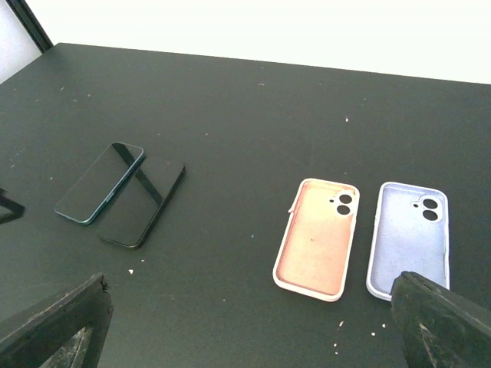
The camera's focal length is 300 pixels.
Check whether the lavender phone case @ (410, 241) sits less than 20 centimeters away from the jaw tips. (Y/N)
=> N
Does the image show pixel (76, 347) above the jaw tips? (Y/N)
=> N
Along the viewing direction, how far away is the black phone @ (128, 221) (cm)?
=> About 40.2 centimeters
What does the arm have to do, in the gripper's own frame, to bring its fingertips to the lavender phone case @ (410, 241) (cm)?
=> Right 18.3 centimeters, down 13.4 centimeters, forward 20.7 centimeters
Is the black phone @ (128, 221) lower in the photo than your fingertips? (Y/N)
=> N
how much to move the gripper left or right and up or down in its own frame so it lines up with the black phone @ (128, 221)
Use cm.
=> Left 16.0 centimeters, down 14.8 centimeters
